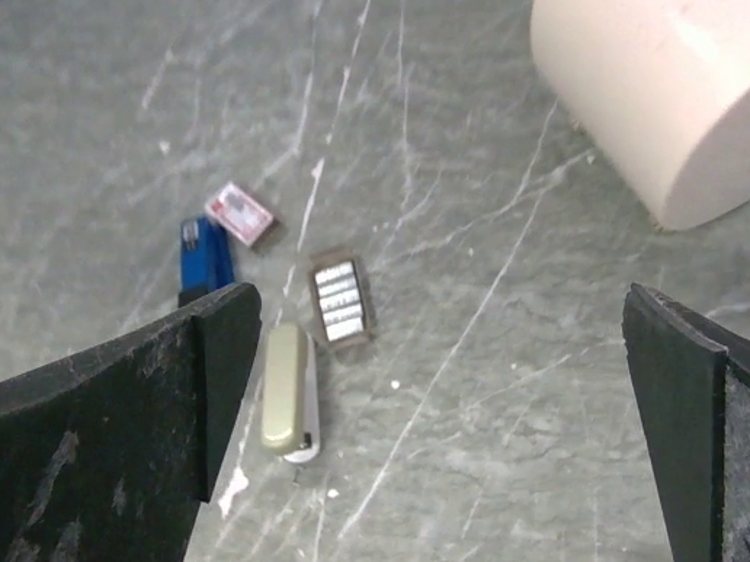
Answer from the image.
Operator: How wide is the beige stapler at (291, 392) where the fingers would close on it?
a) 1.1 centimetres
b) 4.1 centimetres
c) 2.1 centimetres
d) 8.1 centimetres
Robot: b)
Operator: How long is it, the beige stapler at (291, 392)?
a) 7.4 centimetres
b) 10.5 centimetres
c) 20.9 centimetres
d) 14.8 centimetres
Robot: b)
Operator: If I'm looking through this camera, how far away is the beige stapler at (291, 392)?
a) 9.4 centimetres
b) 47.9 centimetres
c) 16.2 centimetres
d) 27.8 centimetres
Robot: b)
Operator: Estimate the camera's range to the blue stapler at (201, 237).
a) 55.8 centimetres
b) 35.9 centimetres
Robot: a)
